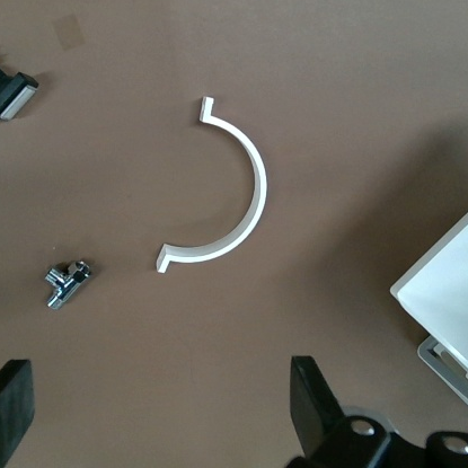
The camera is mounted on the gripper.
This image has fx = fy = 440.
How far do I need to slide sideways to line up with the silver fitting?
Left 12.5 cm.

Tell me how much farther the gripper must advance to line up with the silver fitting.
~29.7 cm.

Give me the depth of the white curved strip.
~47.9 cm.

